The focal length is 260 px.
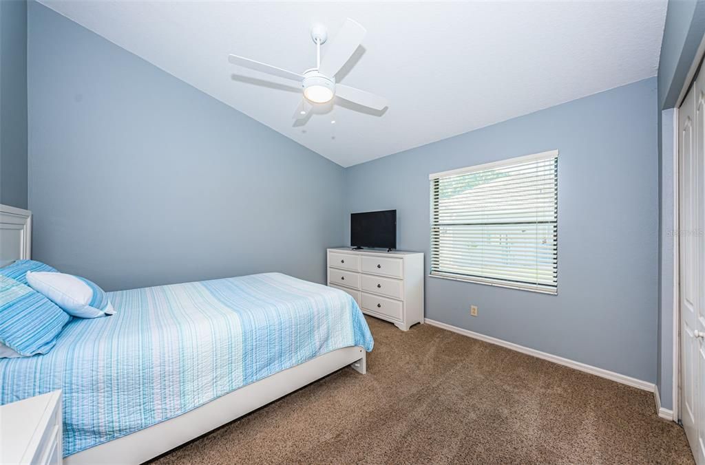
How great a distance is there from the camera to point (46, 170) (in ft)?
7.48

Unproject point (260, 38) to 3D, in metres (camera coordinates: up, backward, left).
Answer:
(1.57, -2.13, 0.74)

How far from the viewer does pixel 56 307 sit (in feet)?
4.54

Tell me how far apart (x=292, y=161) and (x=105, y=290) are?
8.42 feet

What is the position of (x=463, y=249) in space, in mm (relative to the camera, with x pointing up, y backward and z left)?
(-195, -3057, -1284)

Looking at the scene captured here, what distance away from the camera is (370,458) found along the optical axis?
140 cm

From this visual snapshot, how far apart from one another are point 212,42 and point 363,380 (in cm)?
312

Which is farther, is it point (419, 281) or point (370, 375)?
point (419, 281)

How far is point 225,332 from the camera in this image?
59.9 inches

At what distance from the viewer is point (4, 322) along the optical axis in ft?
3.59

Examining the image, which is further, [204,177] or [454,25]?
[204,177]

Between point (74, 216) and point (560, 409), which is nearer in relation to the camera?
point (560, 409)

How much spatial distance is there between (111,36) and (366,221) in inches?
131

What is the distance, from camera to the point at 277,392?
174 centimetres

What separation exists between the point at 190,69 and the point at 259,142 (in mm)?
1034

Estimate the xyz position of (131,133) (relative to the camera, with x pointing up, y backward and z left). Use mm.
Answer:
(994, -2662, 2220)

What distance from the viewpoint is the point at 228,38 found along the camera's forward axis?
7.25 ft

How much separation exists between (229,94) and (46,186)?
1872 mm

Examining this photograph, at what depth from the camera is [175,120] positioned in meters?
2.91

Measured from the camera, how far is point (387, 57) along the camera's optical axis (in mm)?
2084

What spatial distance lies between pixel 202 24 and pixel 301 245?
2696 mm

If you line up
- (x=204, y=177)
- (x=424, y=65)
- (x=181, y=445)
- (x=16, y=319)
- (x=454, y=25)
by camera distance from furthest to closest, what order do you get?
(x=204, y=177) > (x=424, y=65) > (x=454, y=25) > (x=181, y=445) > (x=16, y=319)

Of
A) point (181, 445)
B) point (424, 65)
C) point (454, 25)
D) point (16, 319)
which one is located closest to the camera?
point (16, 319)
